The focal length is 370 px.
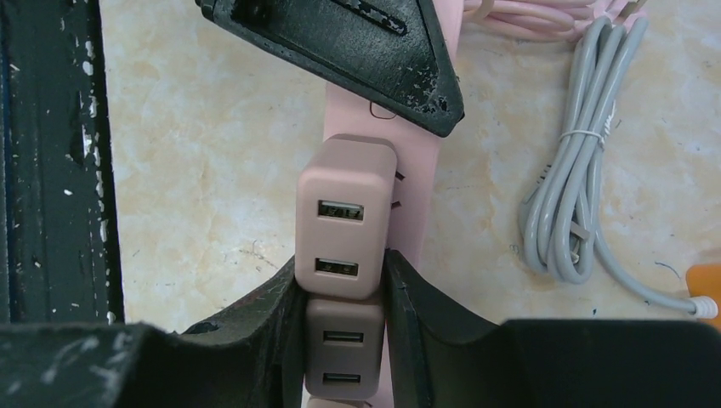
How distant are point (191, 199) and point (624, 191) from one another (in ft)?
0.982

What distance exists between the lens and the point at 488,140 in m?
0.258

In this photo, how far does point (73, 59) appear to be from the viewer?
273mm

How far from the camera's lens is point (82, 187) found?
10.06 inches

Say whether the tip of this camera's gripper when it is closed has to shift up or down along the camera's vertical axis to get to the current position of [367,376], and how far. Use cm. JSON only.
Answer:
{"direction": "down", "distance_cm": 3.6}

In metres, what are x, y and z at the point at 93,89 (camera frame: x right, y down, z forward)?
(-0.198, -0.087, 0.269)

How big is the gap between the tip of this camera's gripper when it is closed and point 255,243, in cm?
12.0

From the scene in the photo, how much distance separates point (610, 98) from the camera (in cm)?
21.3

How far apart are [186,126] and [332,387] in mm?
218

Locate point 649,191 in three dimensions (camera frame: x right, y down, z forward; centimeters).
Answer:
(19.8, -1.0, 25.0)

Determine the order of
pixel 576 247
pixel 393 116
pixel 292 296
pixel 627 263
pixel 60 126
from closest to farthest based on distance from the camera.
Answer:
pixel 292 296 → pixel 393 116 → pixel 576 247 → pixel 627 263 → pixel 60 126

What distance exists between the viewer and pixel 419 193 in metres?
0.138

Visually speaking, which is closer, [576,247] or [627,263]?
[576,247]

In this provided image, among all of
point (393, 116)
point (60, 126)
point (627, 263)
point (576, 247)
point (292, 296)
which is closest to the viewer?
point (292, 296)

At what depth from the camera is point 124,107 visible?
267 mm

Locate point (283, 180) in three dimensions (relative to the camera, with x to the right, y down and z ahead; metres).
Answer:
(-0.054, -0.018, 0.256)

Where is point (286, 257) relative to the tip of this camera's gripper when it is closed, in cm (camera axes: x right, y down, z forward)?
(-4.6, 1.3, 9.8)

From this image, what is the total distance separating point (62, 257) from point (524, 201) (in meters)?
0.313

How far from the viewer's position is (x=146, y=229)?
251 millimetres

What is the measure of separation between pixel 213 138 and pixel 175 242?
7.7cm

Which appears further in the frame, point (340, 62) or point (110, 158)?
point (110, 158)

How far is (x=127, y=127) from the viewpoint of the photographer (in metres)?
0.264

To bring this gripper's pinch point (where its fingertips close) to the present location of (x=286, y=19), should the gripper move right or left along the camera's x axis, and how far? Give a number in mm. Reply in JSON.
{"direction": "left", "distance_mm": 19}

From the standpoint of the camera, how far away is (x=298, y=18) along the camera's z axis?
0.363 feet

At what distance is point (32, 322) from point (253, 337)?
0.267 meters

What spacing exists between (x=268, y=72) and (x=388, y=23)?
0.599ft

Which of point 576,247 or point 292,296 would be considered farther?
point 576,247
